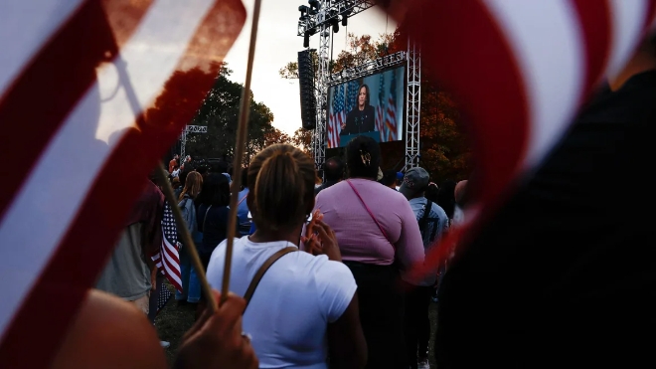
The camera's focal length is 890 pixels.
Camera-to-pink long-sleeve shirt seen at <367, 230> range?
(1) 14.1 ft (2) 7.2 ft
(1) 14.1 ft
What's the depth to the spot at <55, 116>?
(1) 4.8 ft (2) 16.6 ft (3) 9.0 ft
(3) 9.0 ft
Camera-to-spot at <70, 64> range?
(1) 9.0 ft (2) 15.0 ft
(1) 9.0 ft
For this image, determine the depth of the spot at <70, 9>.
(1) 4.4 ft (2) 9.0 ft (3) 18.2 ft
(2) 9.0 ft
The spot at <63, 154> is how far from the camera?
(1) 4.2 ft (2) 9.0 ft
(2) 9.0 ft
What's the as-the-crow-flies distance from the spot at <70, 9> to the pink long-sleeve shirt seen at <367, 230>?
(1) 0.7 ft (2) 6.5 ft (3) 3.1 ft (4) 1.5 ft
(2) 6.5 ft
